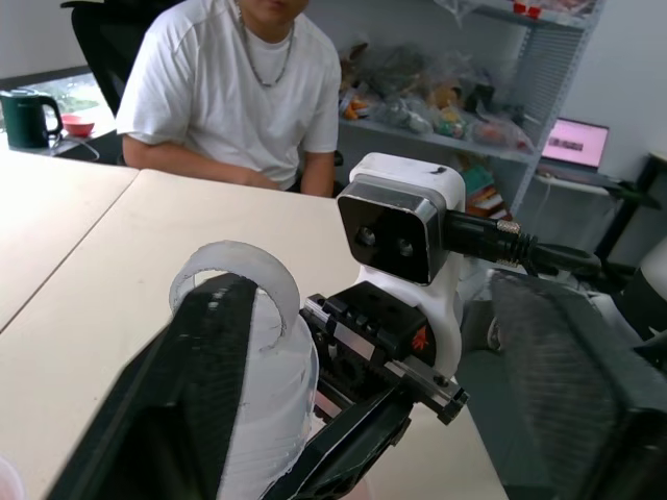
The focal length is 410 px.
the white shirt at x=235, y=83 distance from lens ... 0.88 m
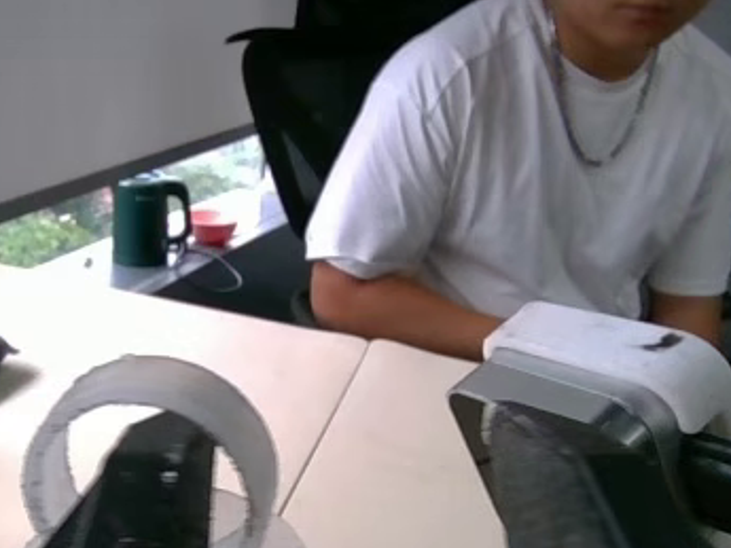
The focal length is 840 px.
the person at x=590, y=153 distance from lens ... 0.97 m
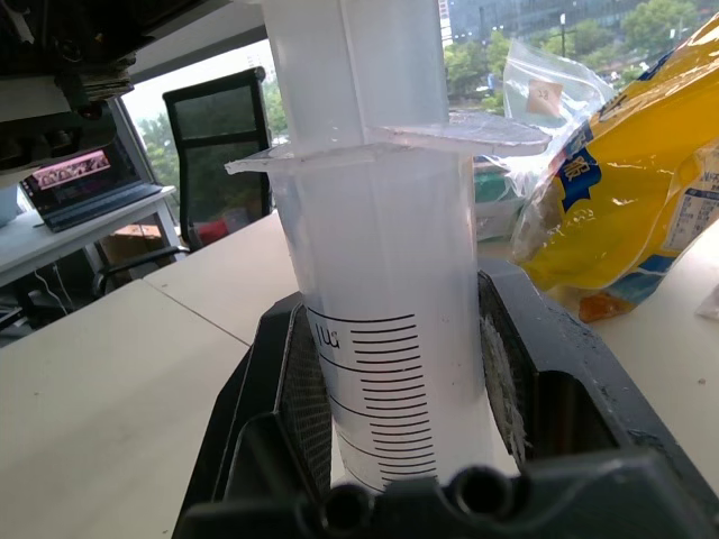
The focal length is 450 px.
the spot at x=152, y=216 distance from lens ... 1.23 m
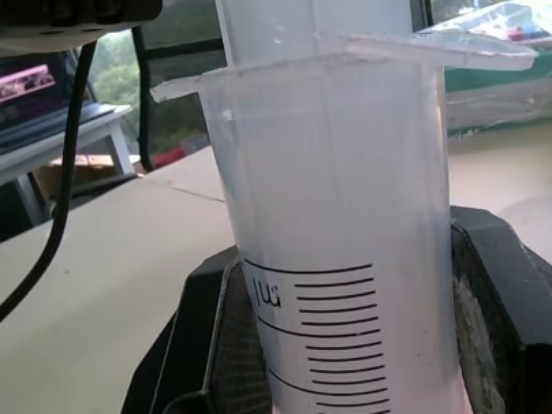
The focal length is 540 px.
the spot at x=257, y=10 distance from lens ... 0.07 m
